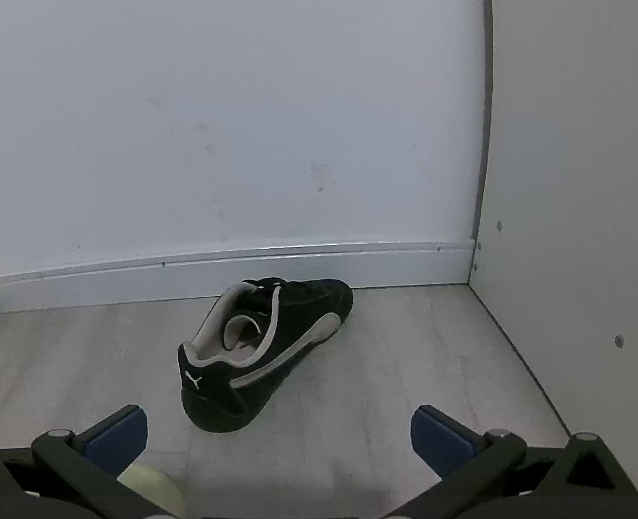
Measured from the camera, point 284,453 is 29.7 centimeters away.
The depth at point 376,29 is 40.6 centimeters.
Along the camera's viewing axis, point 410,260 is 52.3 centimeters out.
The nearer to the camera, of point 578,139 and point 402,74, is point 578,139.
Seen from the camera, point 583,402 lies at a depth of 29.0 centimeters.
